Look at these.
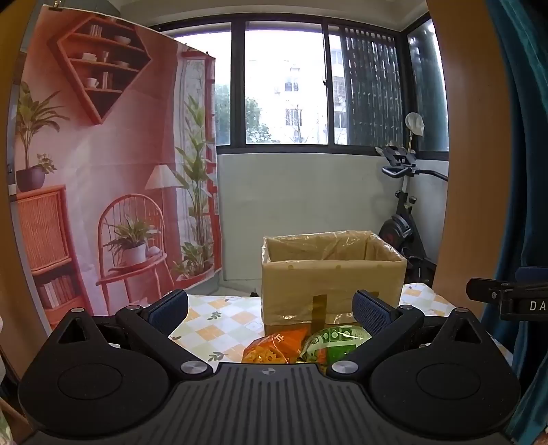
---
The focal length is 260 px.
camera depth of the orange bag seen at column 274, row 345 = 0.40m
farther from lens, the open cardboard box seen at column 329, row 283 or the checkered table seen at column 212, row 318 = the checkered table
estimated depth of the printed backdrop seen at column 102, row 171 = 0.88m
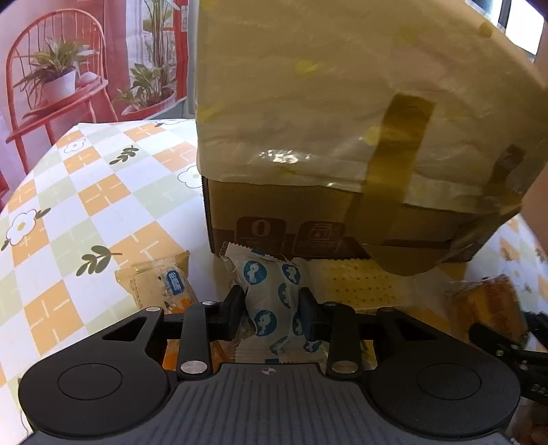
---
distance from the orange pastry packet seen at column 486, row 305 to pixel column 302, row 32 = 0.24m
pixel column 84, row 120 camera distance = 0.68m
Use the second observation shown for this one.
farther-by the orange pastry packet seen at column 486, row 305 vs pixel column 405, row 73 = 0.06m
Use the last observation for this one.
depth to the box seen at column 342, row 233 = 0.19m
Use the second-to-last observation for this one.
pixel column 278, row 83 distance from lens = 1.81m
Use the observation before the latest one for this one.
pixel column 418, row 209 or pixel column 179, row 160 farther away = pixel column 418, row 209
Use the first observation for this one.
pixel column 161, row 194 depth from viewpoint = 1.21m
